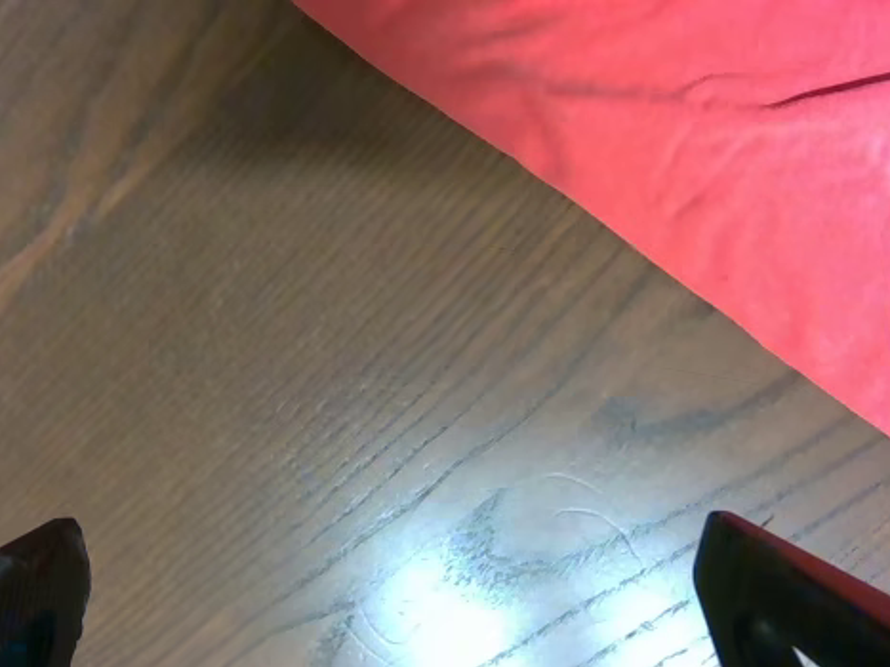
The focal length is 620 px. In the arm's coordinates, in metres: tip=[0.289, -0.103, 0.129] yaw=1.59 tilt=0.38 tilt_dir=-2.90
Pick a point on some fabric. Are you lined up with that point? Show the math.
Fabric: pixel (763, 130)
Where the gripper would land: (420, 412)
Gap right in the image ≈ 0.117 m
Gap up in the image ≈ 0.101 m
Image right, in the arm's axes = (cos(yaw), sin(yaw)) = (cos(1.59), sin(1.59)) = (-0.019, 1.000)
Image up, in the arm's axes = (-sin(yaw), cos(yaw)) = (-1.000, -0.019)
Move = gap right * image right + gap up * image up = 0.117 * (-0.019, 1.000) + 0.101 * (-1.000, -0.019) = (-0.103, 0.115) m
Goal = tip + move = (0.289, -0.103) + (-0.103, 0.115) = (0.186, 0.012) m
Distance to move = sqrt((-0.103)^2 + 0.115^2) = 0.154 m
Lined up (within 0.02 m)? 0.154 >= 0.02, so no
